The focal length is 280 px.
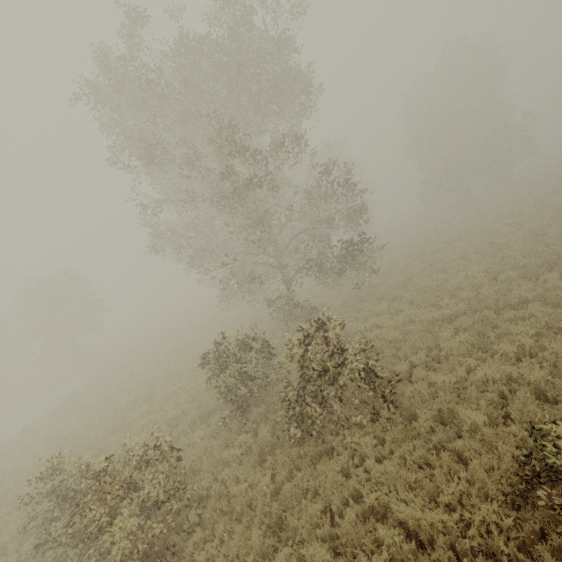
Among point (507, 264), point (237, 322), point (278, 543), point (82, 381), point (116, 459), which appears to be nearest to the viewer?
point (278, 543)

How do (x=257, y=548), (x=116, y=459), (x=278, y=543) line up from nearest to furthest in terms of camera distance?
1. (x=257, y=548)
2. (x=278, y=543)
3. (x=116, y=459)

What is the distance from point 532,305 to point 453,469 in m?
7.12

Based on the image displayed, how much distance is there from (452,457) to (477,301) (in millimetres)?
7392

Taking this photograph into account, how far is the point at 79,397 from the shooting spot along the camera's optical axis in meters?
20.3

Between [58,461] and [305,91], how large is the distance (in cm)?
1892

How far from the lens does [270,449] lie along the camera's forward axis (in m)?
7.92

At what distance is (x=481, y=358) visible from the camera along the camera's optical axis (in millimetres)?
8016

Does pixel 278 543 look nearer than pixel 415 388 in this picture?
Yes

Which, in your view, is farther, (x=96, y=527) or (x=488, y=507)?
(x=96, y=527)

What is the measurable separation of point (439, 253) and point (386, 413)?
1536cm

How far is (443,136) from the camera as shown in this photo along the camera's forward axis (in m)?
32.9

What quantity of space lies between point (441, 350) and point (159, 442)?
339 inches

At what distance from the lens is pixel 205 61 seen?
1267 cm

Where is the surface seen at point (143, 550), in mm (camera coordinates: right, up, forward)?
(-2655, -5201, 5430)

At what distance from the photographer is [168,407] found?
41.7 ft

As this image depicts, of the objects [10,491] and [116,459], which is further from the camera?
[10,491]

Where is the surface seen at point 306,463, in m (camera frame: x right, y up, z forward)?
(0.61, -4.31, 6.65)

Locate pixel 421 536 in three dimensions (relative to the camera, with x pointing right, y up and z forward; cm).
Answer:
(224, -408, 449)

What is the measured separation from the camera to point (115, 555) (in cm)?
622

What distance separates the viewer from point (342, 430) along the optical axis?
293 inches
